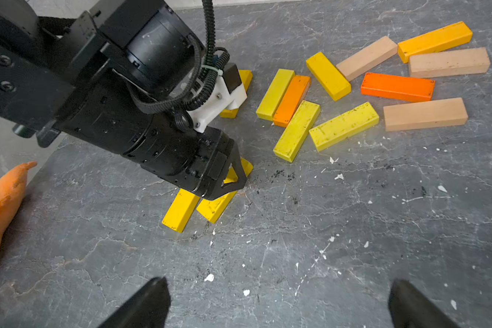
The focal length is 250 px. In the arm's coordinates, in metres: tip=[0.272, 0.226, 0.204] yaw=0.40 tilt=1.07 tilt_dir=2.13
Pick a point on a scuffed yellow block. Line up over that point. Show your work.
Scuffed yellow block: at (454, 34)
Where the gripper would land: (337, 312)
Gap right in the picture: about 0.203 m
Gap up in the picture: about 0.310 m
Picture right, in the arm's axes = (cos(yaw), sin(yaw)) = (cos(0.40), sin(0.40)) = (0.921, 0.389)
Picture up, in the arm's axes = (-sin(yaw), cos(yaw)) = (-0.389, 0.921)
Move = gap right * picture right + gap up * picture up = 0.203 * (0.921, 0.389) + 0.310 * (-0.389, 0.921) = (0.066, 0.364) m
New position = tip + move = (0.272, 0.226) + (0.066, 0.364) = (0.338, 0.590) m
Length of the move = sqrt(0.066^2 + 0.364^2) = 0.370 m
Lined up to begin with (within 0.02 m)? 0.370 >= 0.02, so no
